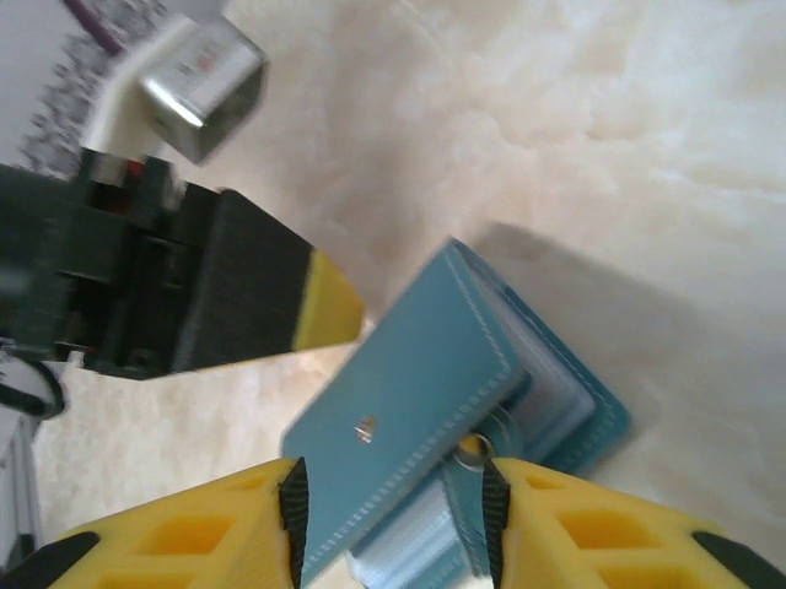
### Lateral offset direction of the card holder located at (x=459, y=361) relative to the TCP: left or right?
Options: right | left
right

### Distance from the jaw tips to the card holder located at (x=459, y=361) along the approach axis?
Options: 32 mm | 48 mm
32 mm

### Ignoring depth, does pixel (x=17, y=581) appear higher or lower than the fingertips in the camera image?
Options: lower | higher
lower

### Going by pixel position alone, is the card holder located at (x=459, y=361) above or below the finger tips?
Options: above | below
above

